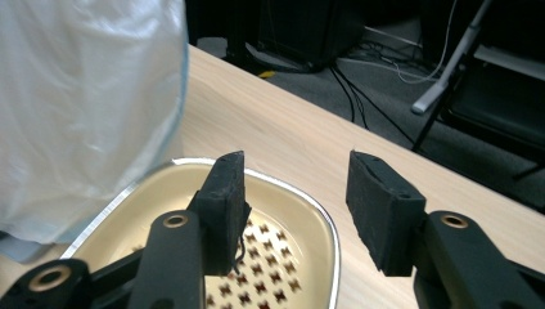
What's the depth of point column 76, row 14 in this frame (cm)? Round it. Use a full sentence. The range from the camera to point column 76, row 14 is 16 cm.
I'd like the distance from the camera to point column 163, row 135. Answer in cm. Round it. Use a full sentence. The depth of point column 163, row 135 is 26 cm.
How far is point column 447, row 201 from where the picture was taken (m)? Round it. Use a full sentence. Point column 447, row 201 sits 0.36 m from the camera.
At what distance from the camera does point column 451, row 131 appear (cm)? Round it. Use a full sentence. The z-distance from the camera to point column 451, row 131 is 150 cm.
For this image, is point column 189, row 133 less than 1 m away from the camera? Yes.
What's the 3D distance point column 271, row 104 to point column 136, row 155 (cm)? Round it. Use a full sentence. The actual distance between point column 271, row 104 and point column 136, row 155 is close to 28 cm.
